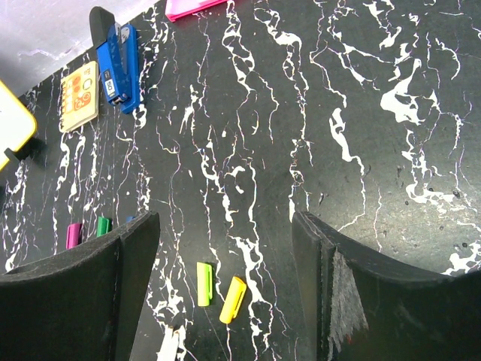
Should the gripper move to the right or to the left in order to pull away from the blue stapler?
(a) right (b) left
a
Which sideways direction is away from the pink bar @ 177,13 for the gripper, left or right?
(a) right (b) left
a
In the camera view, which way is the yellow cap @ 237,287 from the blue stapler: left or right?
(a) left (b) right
b
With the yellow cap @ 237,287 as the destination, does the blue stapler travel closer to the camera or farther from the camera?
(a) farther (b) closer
b
